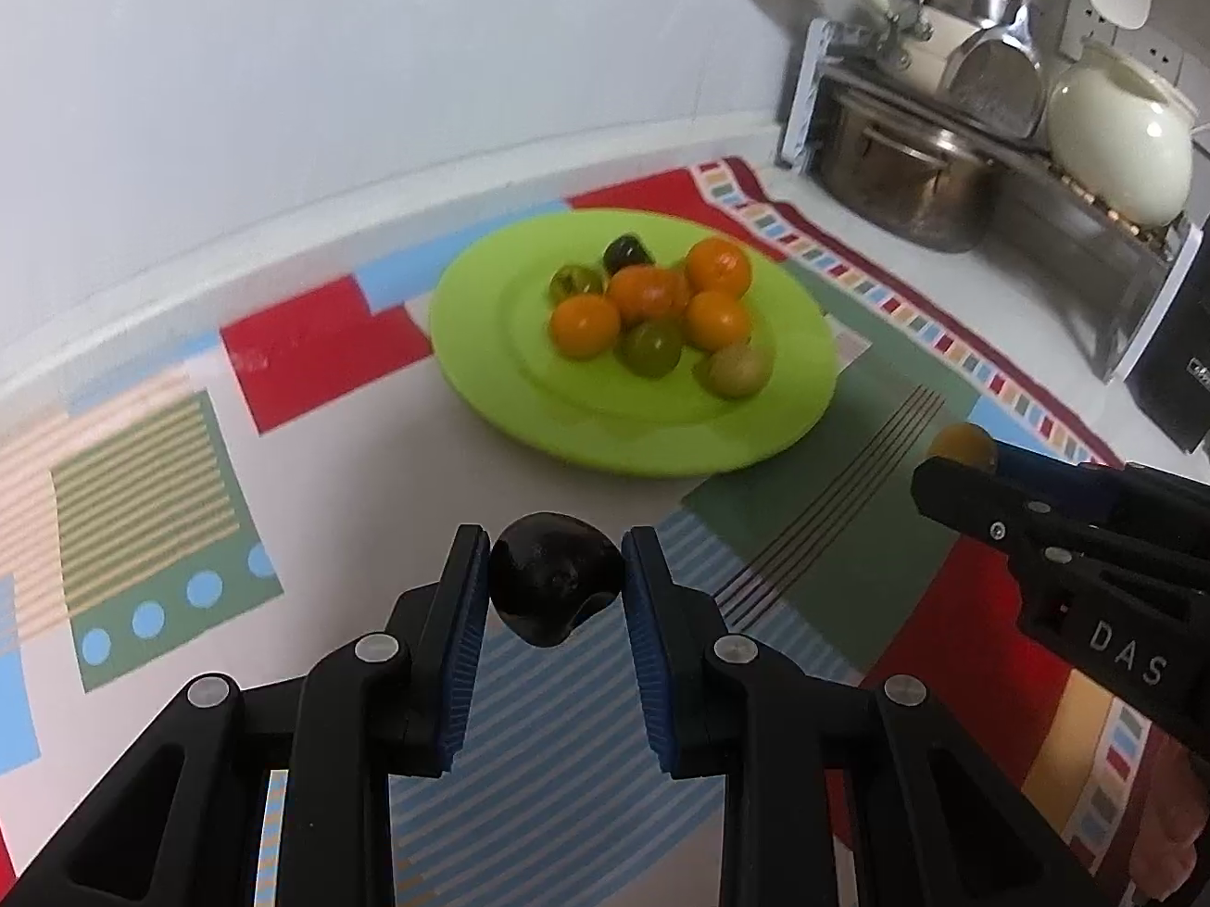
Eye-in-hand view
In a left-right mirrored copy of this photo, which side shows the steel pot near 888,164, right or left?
left
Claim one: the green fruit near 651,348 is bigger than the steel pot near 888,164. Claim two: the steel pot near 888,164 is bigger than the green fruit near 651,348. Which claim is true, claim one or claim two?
claim two
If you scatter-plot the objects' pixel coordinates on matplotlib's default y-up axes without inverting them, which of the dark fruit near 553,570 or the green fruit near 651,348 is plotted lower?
the green fruit
